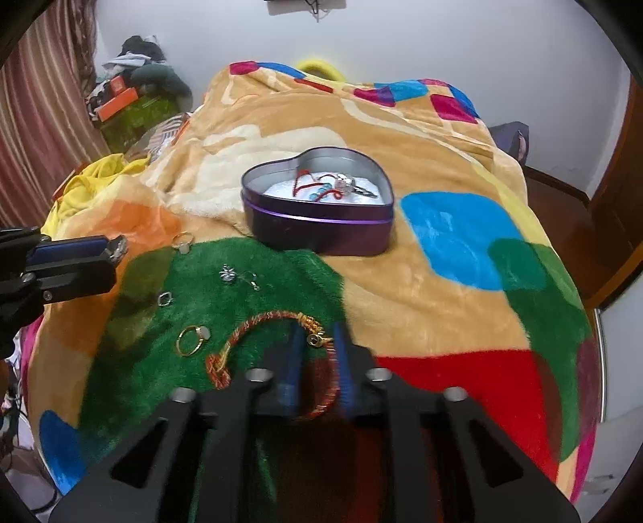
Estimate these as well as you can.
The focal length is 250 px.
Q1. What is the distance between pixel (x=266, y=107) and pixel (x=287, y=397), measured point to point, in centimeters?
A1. 35.1 cm

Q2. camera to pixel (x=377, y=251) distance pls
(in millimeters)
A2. 148 mm

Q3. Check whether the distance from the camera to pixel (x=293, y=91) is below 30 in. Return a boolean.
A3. True

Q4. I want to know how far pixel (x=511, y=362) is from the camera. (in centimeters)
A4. 8.9 cm

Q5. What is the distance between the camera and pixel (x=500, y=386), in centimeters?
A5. 8.3 cm

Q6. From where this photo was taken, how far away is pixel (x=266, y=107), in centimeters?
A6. 29.4 cm

